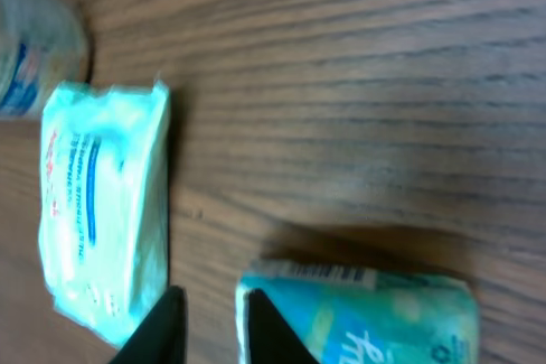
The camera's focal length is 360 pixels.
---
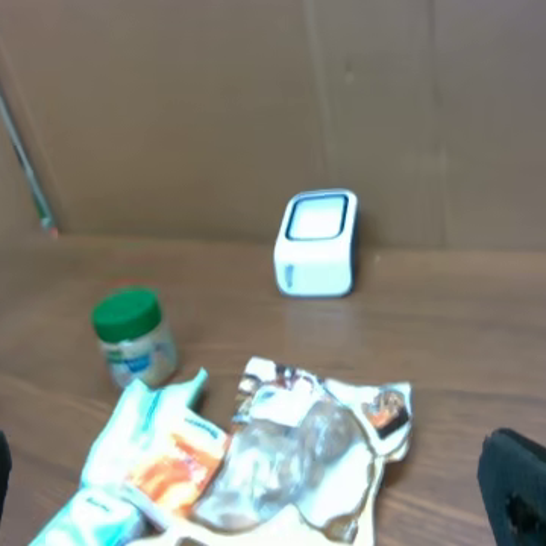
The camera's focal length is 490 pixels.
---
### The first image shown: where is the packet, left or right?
left

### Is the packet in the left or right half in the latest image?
left

